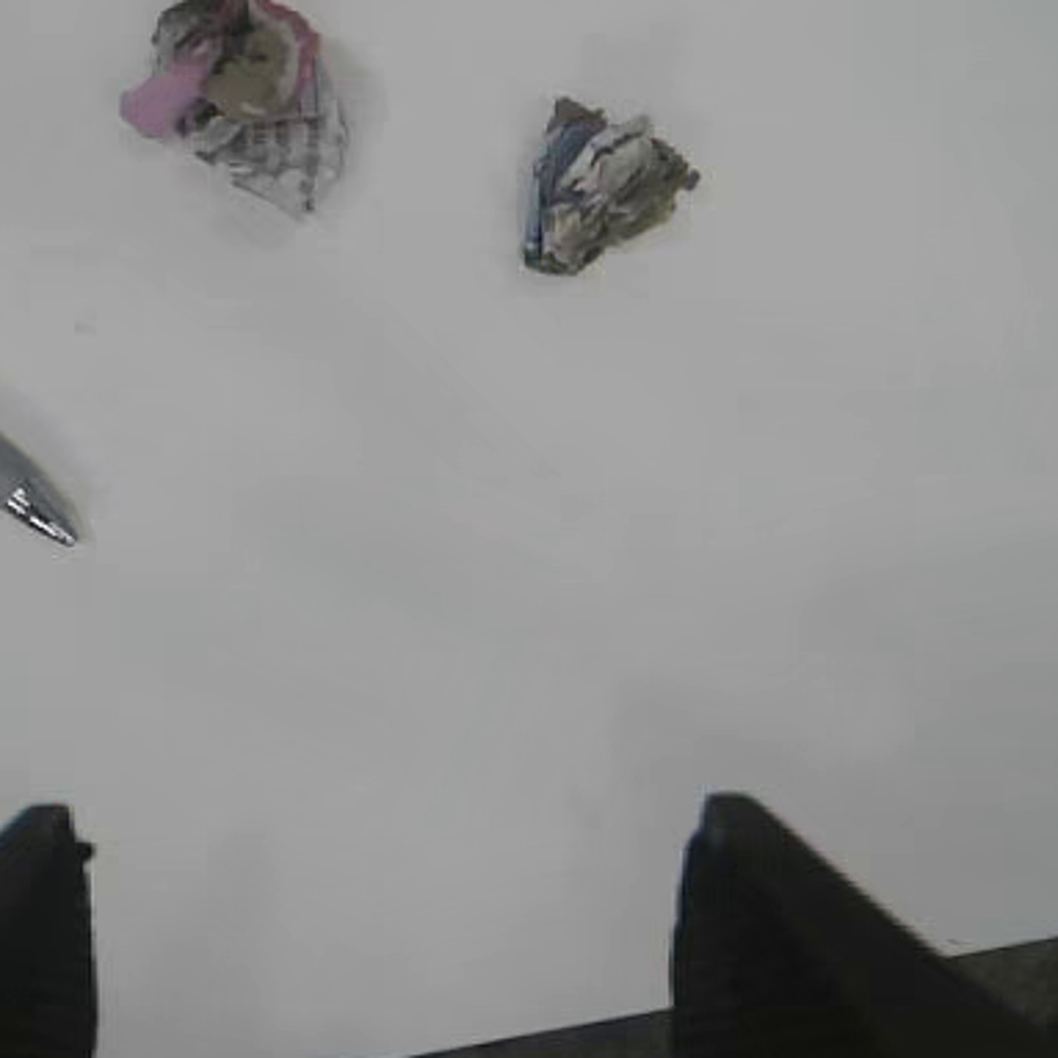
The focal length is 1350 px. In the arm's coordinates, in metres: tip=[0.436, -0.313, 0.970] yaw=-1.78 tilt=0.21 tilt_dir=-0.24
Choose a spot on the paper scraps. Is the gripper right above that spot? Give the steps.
Paper scraps: pixel (241, 70)
Going straight down, the gripper lands at: (355, 489)
Error right in the image ≈ -0.022 m
Error up in the image ≈ 0.084 m
Image right, in the arm's axes = (cos(yaw), sin(yaw)) = (cos(-1.78), sin(-1.78)) = (-0.208, -0.978)
Image up, in the arm's axes = (-sin(yaw), cos(yaw)) = (0.978, -0.208)
Move = error right · image right + error up · image up = -0.022 · (-0.208, -0.978) + 0.084 · (0.978, -0.208) = (0.087, 0.004) m
New position = tip + move = (0.436, -0.313) + (0.087, 0.004) = (0.523, -0.309) m
Distance to move = √(0.087² + 0.004²) = 0.087 m
Lined up (within 0.02 m)? 0.087 ≥ 0.02, so no
